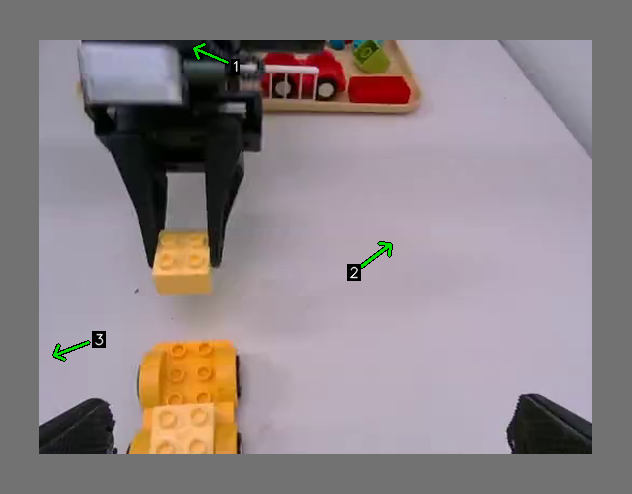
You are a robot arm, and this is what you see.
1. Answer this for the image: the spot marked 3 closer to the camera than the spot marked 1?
No.
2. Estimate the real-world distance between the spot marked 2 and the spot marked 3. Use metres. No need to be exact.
0.26
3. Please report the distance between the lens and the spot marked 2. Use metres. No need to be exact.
0.36
